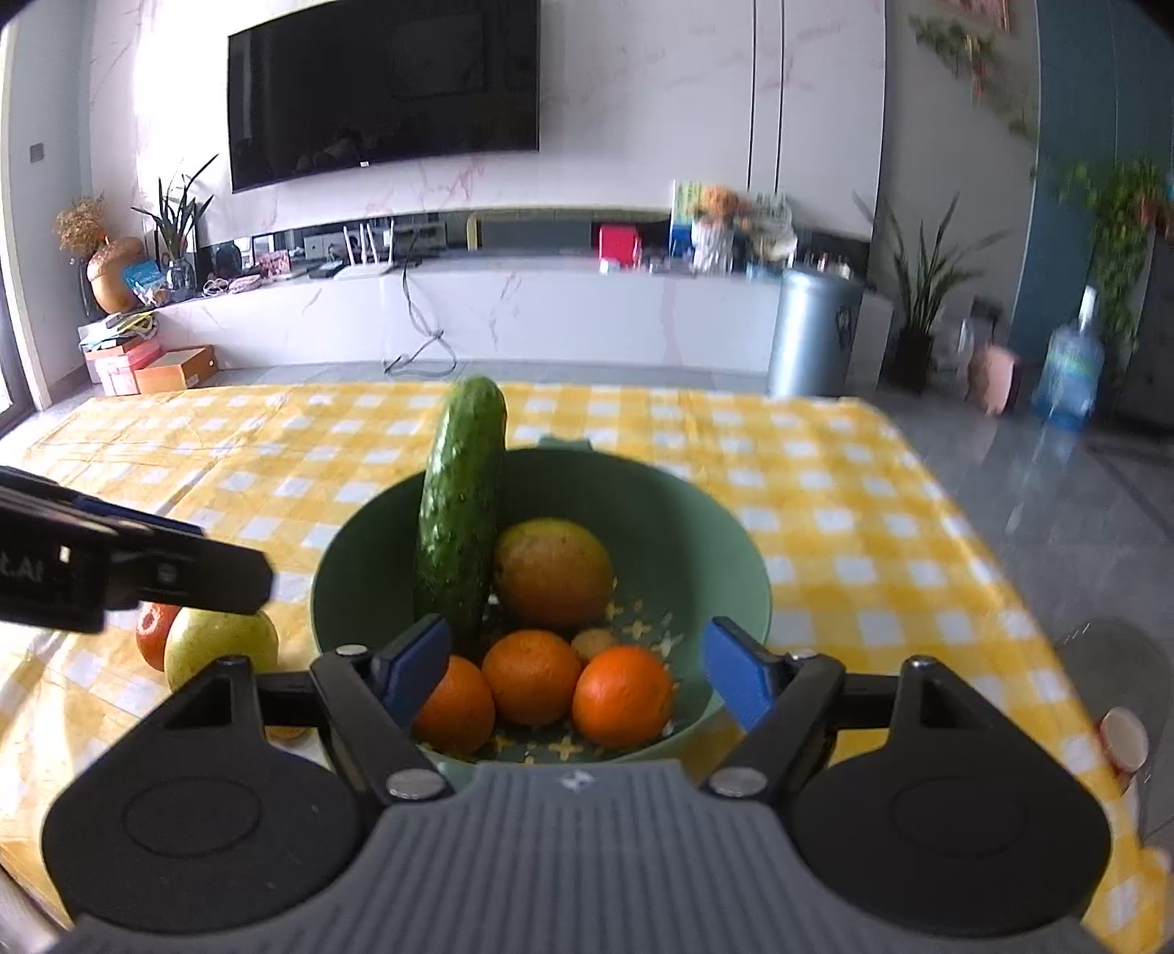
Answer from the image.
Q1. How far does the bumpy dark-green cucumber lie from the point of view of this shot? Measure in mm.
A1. 257 mm

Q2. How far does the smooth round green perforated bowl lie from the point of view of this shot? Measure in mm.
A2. 248 mm

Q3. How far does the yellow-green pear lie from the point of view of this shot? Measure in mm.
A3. 211 mm

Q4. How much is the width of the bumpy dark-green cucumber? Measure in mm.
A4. 39 mm

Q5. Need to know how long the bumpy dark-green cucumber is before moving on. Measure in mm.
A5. 129 mm

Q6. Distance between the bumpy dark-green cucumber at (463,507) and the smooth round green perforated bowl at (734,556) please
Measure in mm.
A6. 129 mm

